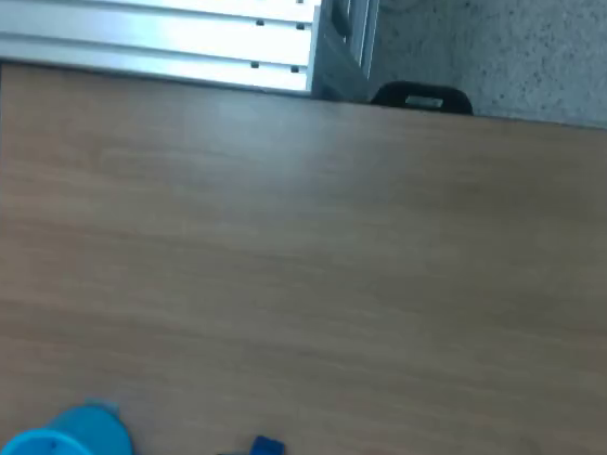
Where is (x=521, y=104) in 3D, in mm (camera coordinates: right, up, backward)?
(386, 217, -1185)

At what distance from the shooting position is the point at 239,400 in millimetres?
584

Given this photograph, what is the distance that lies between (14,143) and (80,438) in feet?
0.847

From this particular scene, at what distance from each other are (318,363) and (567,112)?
82.3 cm

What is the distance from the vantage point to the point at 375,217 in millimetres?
544

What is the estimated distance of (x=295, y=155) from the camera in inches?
21.54

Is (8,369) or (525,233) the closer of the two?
(525,233)

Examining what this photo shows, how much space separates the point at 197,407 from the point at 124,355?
8.1 centimetres

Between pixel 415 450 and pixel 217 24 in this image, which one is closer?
pixel 217 24

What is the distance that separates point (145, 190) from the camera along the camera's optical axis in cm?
57.0

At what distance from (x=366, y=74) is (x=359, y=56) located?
0.129 feet

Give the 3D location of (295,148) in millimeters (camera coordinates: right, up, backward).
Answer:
(-7, 65, -546)

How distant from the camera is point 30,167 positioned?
58.3cm

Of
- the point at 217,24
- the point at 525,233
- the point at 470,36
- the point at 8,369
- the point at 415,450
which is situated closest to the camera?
the point at 217,24

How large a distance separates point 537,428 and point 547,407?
20 millimetres

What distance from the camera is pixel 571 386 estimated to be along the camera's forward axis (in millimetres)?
540

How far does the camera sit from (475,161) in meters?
0.525

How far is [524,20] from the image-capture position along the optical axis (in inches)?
45.84

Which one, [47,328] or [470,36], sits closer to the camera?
[47,328]

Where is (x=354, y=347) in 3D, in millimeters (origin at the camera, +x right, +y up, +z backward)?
(44, -102, -561)

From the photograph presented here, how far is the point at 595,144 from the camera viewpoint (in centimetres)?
50.9

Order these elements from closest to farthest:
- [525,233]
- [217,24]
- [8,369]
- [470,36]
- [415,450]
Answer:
[217,24]
[525,233]
[415,450]
[8,369]
[470,36]

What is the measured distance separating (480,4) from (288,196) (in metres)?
0.784
